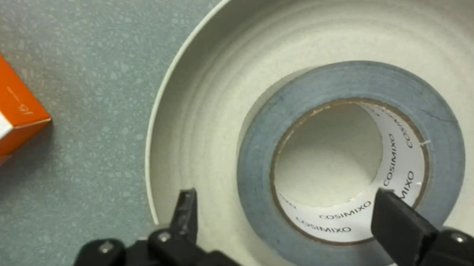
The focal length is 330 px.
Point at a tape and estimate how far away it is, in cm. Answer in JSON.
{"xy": [323, 228], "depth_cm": 20.6}
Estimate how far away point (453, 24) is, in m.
0.195
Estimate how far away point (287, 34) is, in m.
0.209
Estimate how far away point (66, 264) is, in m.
0.266
